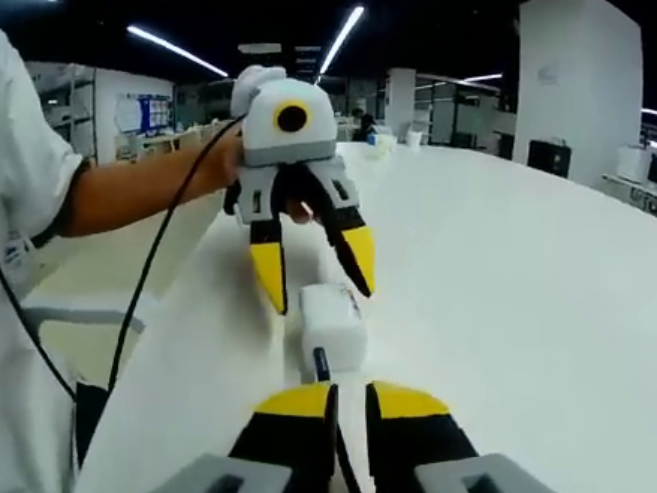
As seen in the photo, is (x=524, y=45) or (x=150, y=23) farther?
(x=150, y=23)

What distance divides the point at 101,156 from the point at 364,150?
5663mm

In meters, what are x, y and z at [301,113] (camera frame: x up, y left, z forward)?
(0.103, 0.022, 0.231)

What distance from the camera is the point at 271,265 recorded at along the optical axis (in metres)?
0.206

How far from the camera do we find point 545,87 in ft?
7.652

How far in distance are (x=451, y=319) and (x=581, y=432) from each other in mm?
133

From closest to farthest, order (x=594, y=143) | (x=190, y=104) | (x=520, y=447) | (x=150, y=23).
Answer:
(x=520, y=447) → (x=594, y=143) → (x=150, y=23) → (x=190, y=104)

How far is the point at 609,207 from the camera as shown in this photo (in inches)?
26.00

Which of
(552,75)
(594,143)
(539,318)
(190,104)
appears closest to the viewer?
(539,318)

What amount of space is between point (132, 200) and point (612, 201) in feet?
4.196

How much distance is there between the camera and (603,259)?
0.323 m

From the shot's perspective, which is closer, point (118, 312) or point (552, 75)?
point (118, 312)

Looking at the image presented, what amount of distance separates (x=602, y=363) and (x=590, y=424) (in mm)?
69

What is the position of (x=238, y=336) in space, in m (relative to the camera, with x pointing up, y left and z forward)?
(-0.062, 0.063, 0.209)

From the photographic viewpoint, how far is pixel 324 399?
9.8cm

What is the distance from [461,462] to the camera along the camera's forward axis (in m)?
0.058

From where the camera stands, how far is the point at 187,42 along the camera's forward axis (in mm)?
4508

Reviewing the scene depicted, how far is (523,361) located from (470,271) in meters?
0.136

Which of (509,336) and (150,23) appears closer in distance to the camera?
(509,336)

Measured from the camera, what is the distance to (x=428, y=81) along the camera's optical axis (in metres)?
6.126

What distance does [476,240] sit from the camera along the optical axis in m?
0.378

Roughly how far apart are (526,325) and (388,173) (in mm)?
643

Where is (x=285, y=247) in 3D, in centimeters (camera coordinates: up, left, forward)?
(-0.2, 4.8, 35.1)
